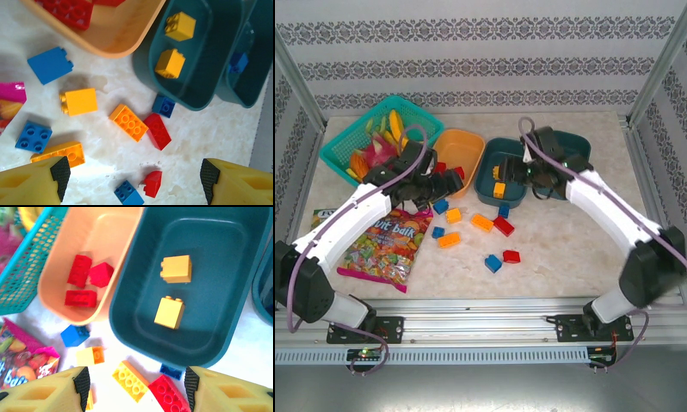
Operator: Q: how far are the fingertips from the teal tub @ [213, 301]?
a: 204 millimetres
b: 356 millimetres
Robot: a: 204 millimetres
